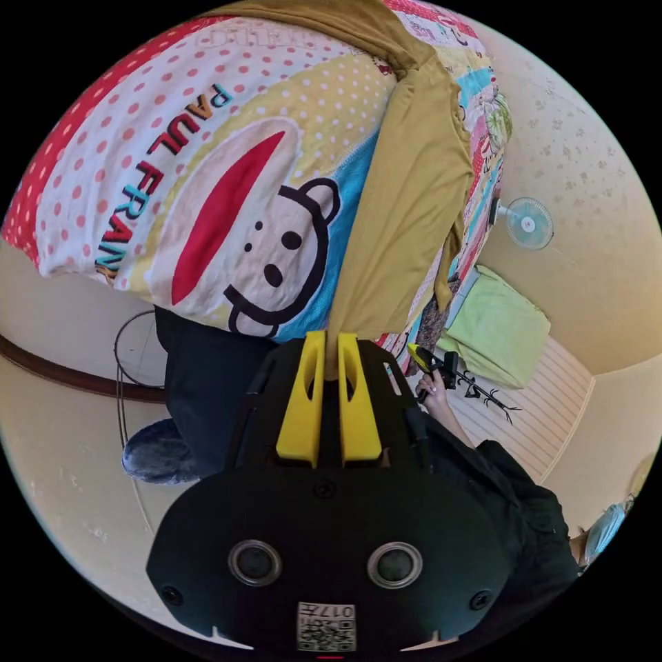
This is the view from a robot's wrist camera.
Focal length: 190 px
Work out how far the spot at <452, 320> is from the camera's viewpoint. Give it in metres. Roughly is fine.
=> 2.01 metres
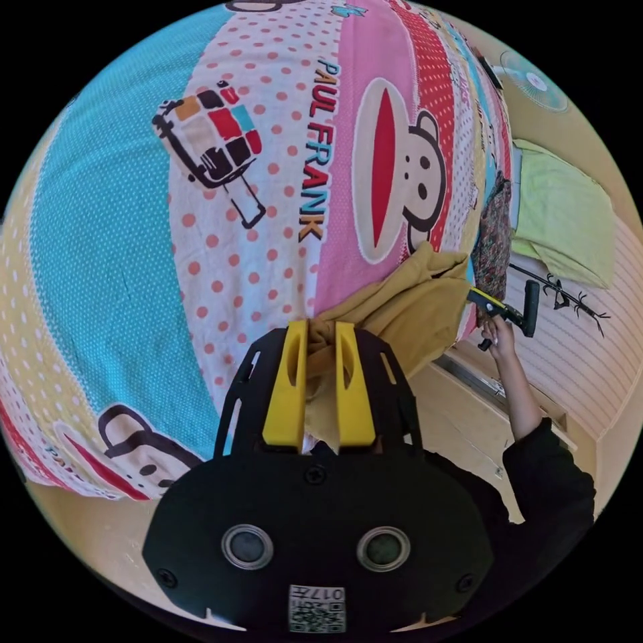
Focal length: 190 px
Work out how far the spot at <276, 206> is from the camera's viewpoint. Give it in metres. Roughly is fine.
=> 0.12 metres
